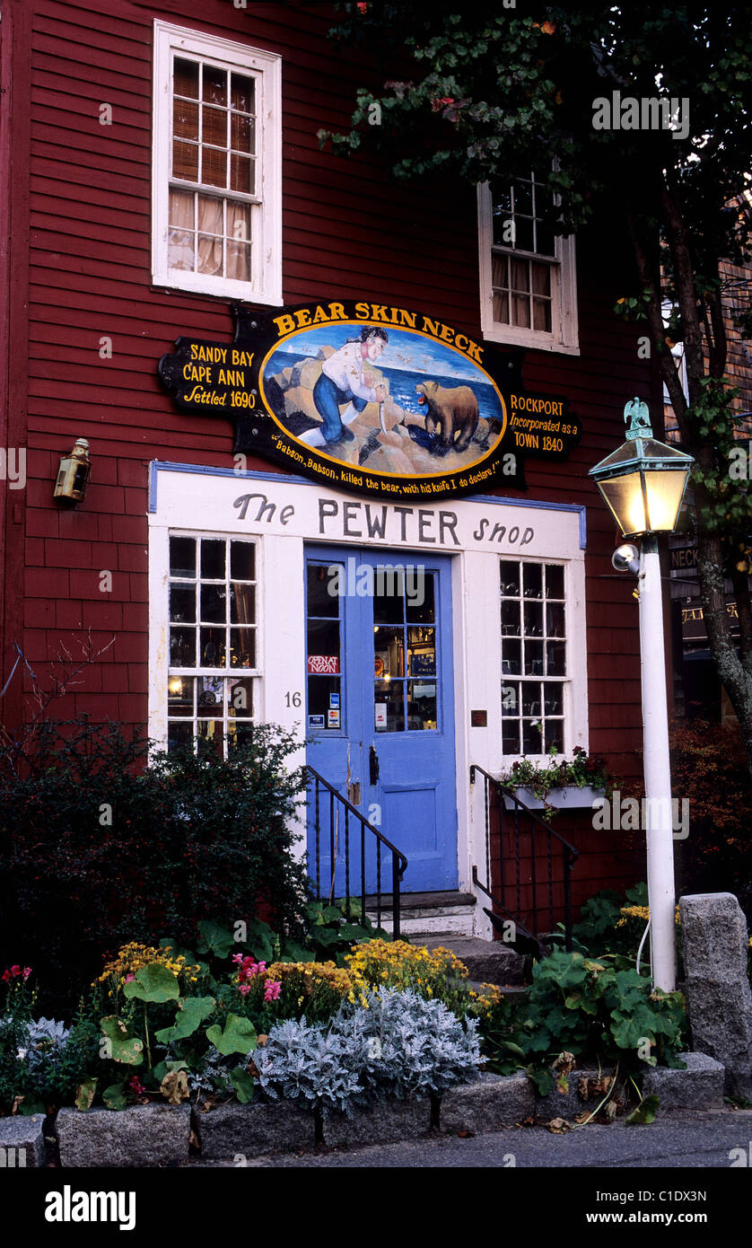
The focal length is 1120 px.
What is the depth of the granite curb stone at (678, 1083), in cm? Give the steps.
Endpoints: (642, 1082), (724, 1082)
Actual size ≈ 38.3 cm
Size in the image = 724 - 642 = 82 px
Distance = focal length · actual size / size in the image = 1120 · 38.3 / 82 = 523.1 cm
